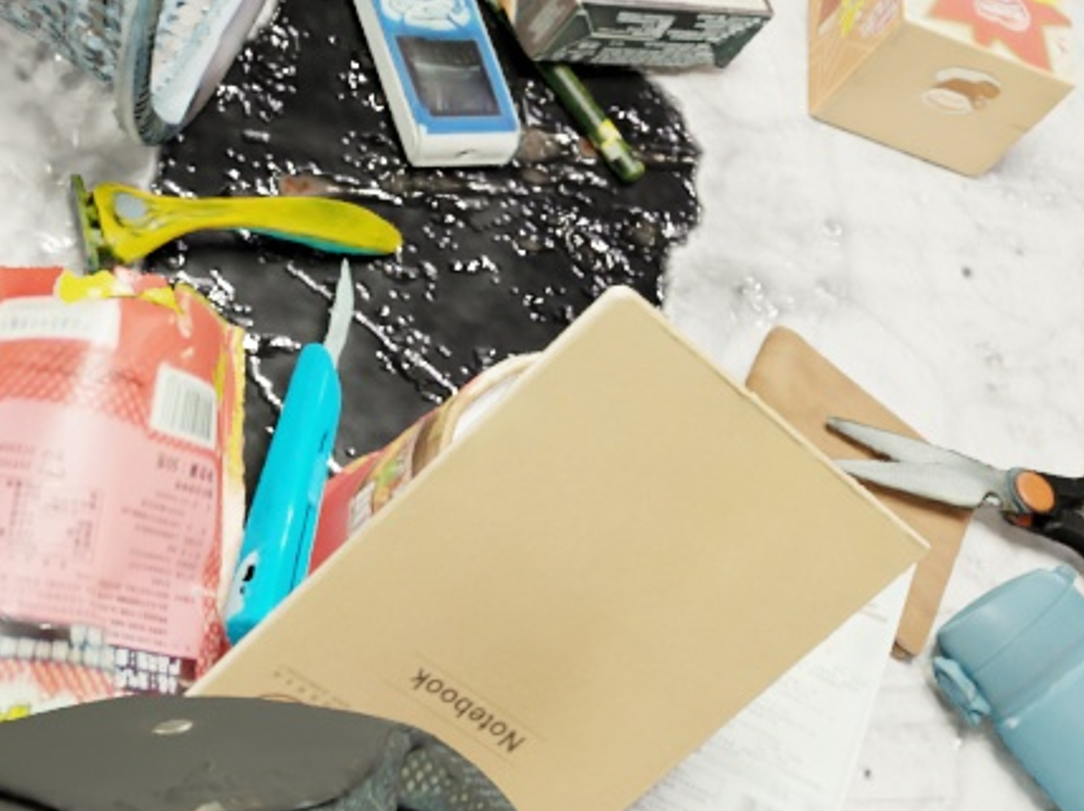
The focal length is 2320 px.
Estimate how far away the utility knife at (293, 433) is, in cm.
80.4
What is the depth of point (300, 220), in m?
0.843
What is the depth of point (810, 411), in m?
0.929
